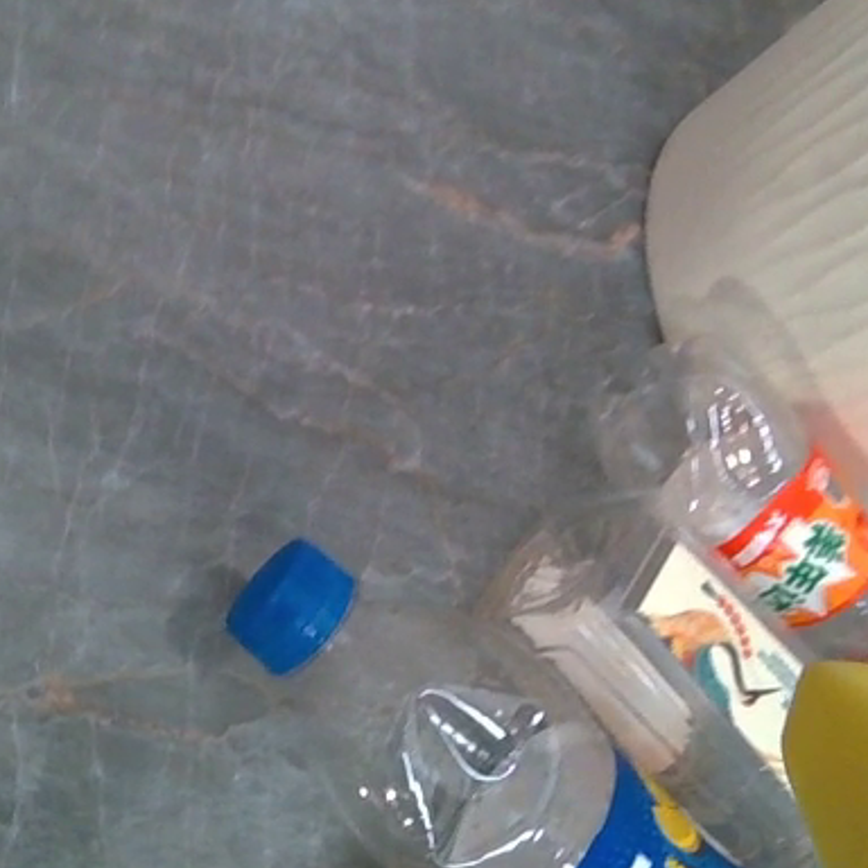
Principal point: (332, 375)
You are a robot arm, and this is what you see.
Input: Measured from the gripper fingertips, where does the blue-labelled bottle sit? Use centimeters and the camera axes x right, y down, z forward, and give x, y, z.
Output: (4.3, 6.4, 11.1)
